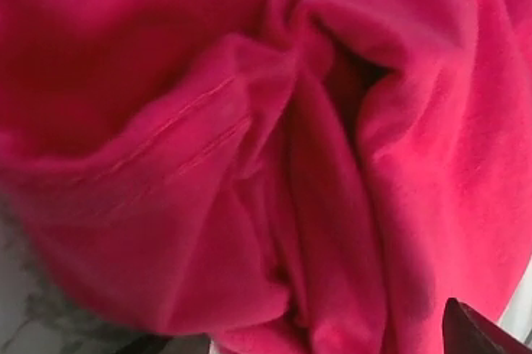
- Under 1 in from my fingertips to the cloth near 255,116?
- No.
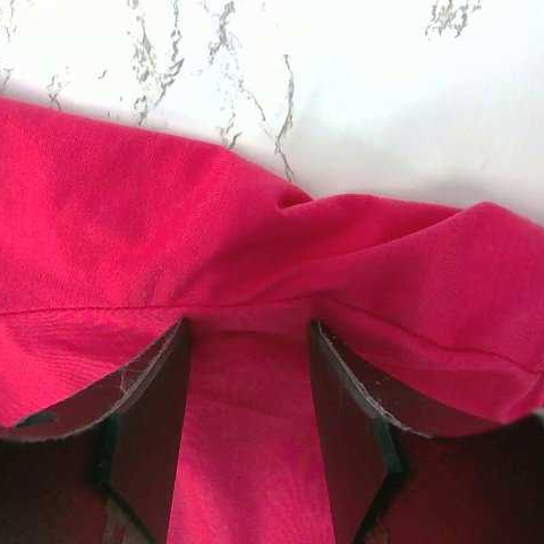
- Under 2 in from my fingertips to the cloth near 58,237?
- No.
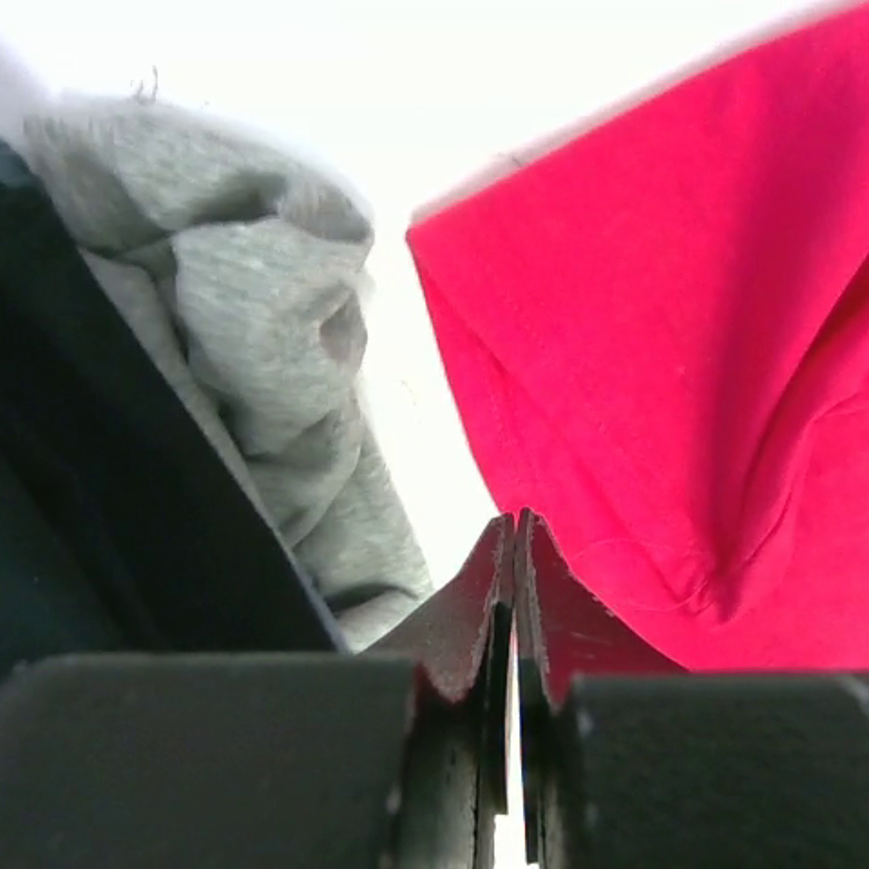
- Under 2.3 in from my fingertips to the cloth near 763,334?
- No.
